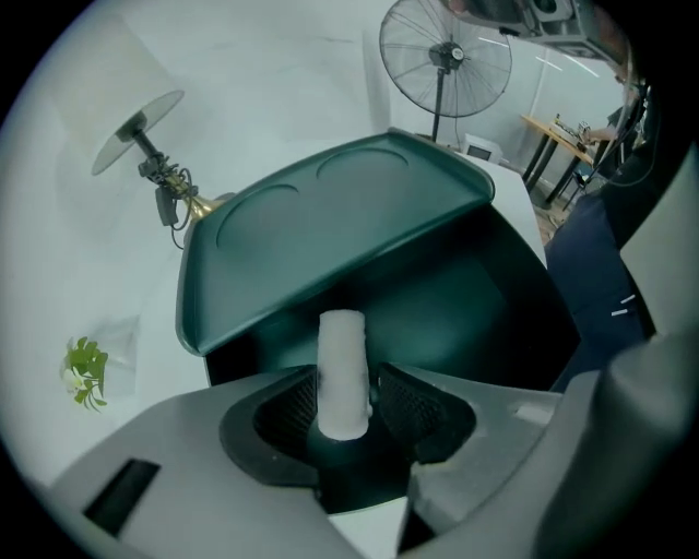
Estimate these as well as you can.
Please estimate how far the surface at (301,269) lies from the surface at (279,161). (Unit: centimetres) 40.3 cm
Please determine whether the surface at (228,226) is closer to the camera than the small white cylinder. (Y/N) N
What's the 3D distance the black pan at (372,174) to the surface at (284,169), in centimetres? The camera can't see the black pan from here.
